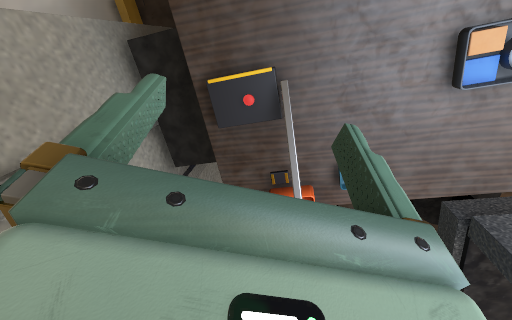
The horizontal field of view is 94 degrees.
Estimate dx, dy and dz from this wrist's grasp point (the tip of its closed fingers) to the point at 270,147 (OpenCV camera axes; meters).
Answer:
(0.033, 0.000, 0.401)

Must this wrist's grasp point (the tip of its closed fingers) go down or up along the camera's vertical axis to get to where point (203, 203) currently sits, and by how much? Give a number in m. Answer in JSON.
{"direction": "down", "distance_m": 0.039}

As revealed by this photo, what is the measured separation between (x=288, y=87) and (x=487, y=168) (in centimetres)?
46.0

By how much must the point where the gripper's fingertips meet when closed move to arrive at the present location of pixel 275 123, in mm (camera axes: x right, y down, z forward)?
(43, -52, 374)

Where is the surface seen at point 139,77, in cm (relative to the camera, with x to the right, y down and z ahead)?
(-39.5, -28.0, 80.8)

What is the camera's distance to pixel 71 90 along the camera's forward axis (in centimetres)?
56.1

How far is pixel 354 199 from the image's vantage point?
123mm

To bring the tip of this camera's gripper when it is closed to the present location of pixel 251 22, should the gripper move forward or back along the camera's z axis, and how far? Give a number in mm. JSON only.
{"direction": "forward", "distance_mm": 295}

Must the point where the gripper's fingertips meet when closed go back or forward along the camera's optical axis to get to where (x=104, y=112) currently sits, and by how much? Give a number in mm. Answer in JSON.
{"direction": "back", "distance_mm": 53}

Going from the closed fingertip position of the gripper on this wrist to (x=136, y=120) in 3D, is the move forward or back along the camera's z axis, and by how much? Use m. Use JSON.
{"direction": "back", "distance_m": 0.045}

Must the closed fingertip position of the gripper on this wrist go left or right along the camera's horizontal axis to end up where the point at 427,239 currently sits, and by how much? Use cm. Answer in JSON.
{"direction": "right", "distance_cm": 5.2}

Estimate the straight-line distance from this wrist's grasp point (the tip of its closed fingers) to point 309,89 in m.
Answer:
0.369

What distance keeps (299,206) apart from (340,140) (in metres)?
0.097

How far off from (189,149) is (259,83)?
1.578 ft

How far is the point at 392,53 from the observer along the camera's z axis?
43.6cm

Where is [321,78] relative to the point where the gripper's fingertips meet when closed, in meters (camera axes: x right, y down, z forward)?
(0.129, -0.133, 0.321)

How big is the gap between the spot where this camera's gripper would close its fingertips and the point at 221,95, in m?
0.355

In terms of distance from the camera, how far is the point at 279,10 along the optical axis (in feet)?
1.412

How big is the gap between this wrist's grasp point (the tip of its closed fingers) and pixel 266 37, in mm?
365

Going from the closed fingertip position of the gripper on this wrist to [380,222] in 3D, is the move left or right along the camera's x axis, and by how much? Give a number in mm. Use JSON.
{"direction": "right", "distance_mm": 37}
